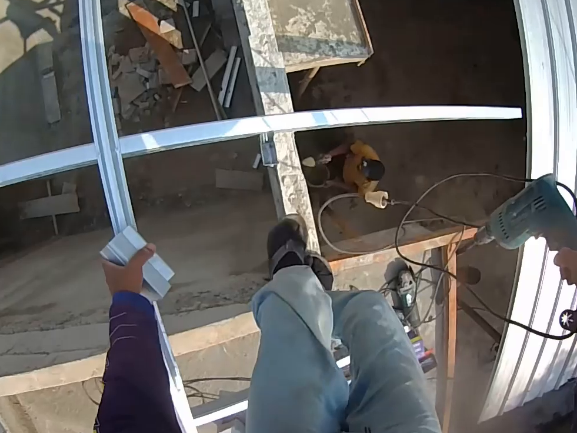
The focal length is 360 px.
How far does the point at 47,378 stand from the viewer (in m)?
0.866

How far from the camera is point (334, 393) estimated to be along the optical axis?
505 mm

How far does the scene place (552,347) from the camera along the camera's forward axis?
2.290 metres

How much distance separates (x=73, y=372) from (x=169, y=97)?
3764mm

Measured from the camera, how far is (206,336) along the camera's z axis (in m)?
1.049

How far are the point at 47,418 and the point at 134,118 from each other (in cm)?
366.6

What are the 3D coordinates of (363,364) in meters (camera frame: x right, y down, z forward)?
(0.142, 0.270, 0.617)

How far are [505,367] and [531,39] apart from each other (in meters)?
2.368

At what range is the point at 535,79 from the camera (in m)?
1.605

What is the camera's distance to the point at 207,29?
393.5 cm

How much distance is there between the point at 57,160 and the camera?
64.0 centimetres

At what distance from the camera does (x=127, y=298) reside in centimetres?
55.3

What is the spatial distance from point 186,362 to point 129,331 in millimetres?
1108

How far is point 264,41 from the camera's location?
104.1cm

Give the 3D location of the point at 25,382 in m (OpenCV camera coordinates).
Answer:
(-0.831, 0.537, 0.838)

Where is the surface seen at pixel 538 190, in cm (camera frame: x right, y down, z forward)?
(37.4, -3.9, 44.3)
